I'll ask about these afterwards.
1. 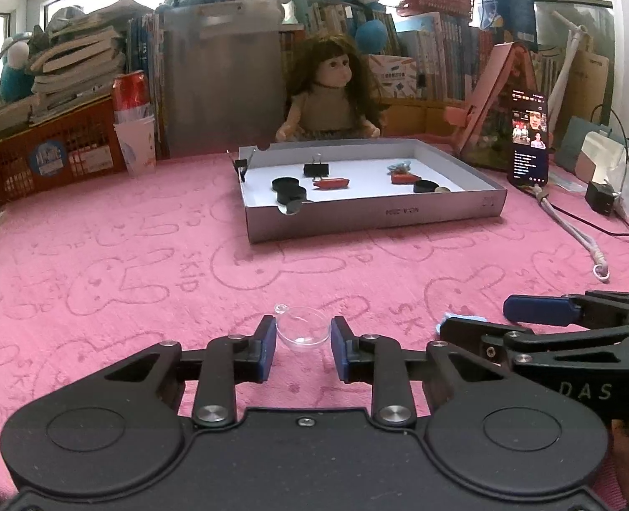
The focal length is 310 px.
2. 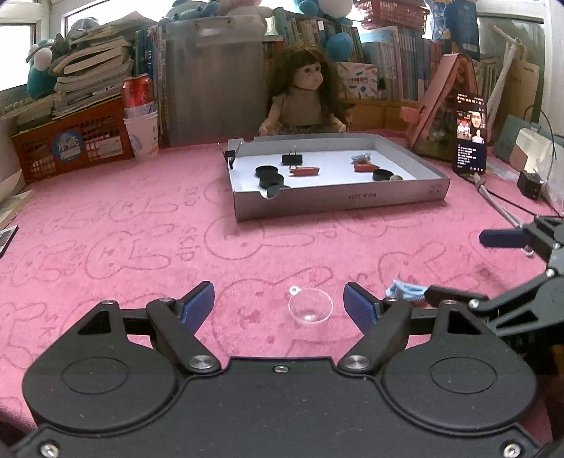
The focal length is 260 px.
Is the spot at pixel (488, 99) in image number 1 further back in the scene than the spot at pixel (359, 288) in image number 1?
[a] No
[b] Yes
[b] Yes
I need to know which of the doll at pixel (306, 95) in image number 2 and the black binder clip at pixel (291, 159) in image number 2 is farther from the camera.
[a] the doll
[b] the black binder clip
[a] the doll
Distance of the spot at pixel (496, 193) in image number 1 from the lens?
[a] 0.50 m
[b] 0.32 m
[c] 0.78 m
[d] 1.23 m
[b] 0.32 m
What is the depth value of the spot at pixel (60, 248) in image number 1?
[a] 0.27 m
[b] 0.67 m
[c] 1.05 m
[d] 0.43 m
[a] 0.27 m
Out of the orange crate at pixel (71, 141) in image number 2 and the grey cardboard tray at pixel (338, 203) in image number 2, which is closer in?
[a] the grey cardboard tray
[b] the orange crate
[a] the grey cardboard tray
